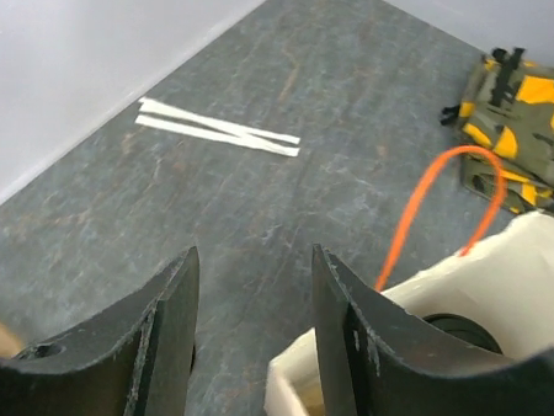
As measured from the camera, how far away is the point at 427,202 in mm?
639

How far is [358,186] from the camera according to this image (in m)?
0.650

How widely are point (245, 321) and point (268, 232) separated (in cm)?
11.9

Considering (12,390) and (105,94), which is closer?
(12,390)

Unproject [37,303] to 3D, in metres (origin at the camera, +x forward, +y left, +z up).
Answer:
(0.566, 0.286, -0.114)

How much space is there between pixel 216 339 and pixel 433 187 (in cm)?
34.4

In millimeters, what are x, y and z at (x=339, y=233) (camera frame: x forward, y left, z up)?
(616, -78, -32)

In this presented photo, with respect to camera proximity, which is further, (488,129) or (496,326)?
(488,129)

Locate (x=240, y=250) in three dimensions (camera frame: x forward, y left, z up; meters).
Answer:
(0.603, 0.046, -0.053)

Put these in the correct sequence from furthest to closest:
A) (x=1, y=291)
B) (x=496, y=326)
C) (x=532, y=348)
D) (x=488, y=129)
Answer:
1. (x=488, y=129)
2. (x=1, y=291)
3. (x=496, y=326)
4. (x=532, y=348)

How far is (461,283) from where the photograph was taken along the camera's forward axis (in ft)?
1.314

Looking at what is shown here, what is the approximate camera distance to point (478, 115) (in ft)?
2.096

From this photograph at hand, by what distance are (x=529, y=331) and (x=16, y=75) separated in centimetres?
59.4

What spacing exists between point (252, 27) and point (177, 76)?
160 millimetres

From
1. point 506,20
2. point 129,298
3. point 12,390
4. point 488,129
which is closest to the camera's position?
point 12,390

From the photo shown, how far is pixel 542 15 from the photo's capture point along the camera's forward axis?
719mm

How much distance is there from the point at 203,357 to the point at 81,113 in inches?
15.00

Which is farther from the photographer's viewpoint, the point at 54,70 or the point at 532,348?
the point at 54,70

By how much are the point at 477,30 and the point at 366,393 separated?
2.797 ft

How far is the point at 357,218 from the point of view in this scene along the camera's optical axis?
2.055 ft

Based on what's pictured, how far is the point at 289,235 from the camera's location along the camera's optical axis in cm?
61.3

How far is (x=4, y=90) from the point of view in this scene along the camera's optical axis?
55.5 centimetres

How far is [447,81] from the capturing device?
74.3 cm
